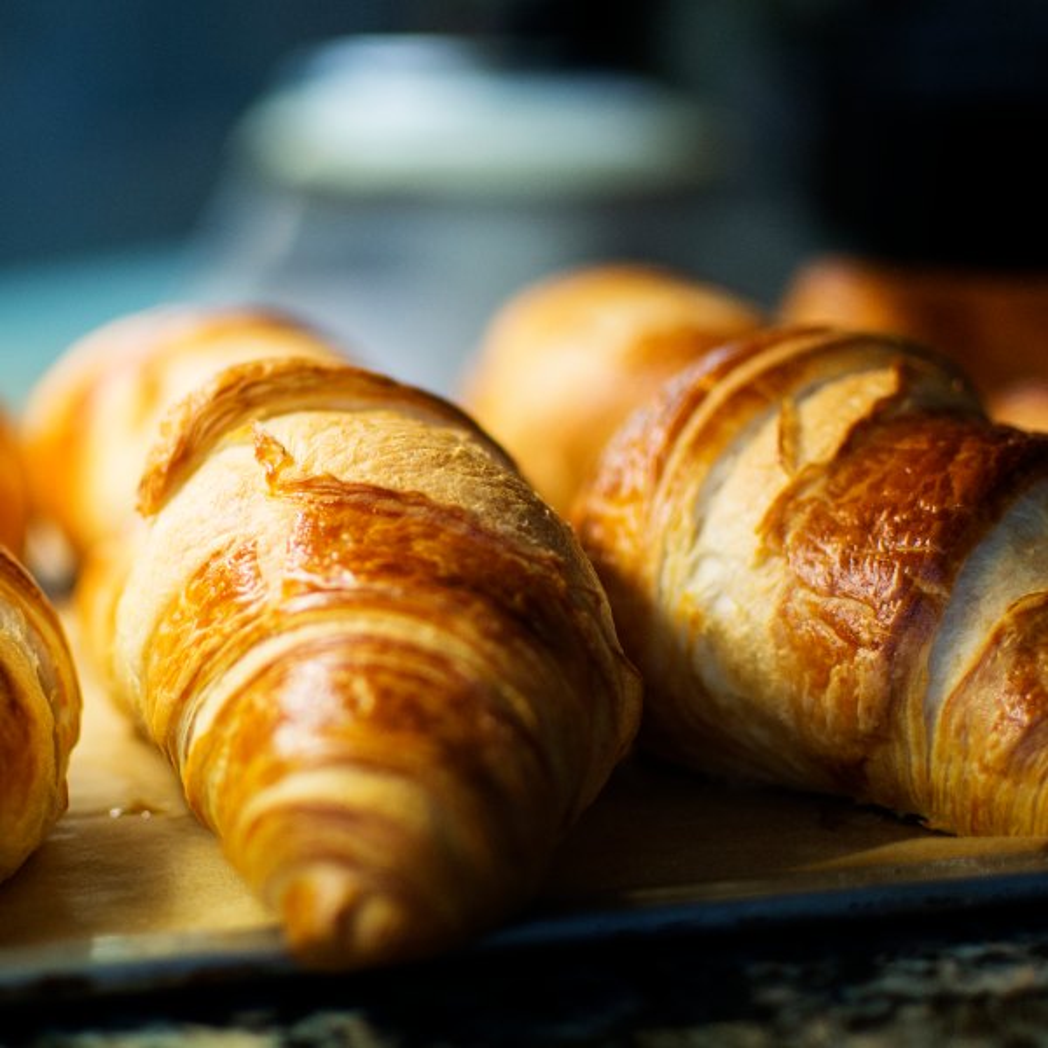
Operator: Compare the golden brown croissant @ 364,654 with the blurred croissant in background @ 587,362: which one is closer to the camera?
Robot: the golden brown croissant
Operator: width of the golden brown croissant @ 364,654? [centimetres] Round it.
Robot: ~8 centimetres
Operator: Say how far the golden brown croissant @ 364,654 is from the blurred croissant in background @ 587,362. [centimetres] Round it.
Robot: ~24 centimetres
